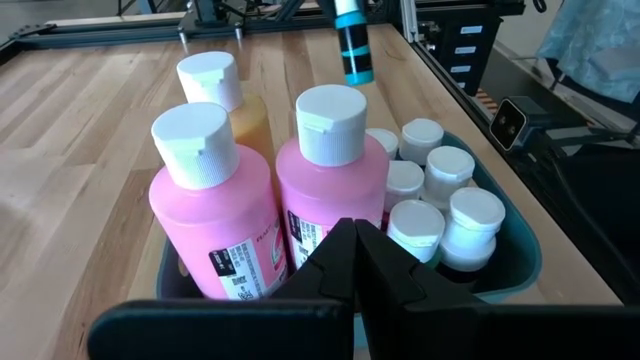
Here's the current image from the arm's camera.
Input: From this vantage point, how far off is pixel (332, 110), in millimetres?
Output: Maybe 119 millimetres.
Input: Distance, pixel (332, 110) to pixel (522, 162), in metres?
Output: Approximately 0.291 metres.
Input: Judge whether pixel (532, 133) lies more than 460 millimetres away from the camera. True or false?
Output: False
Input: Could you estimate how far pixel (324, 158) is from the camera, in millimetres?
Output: Its depth is about 123 millimetres.
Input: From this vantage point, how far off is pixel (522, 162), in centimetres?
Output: 32.9 centimetres from the camera.
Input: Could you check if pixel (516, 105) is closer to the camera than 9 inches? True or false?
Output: False
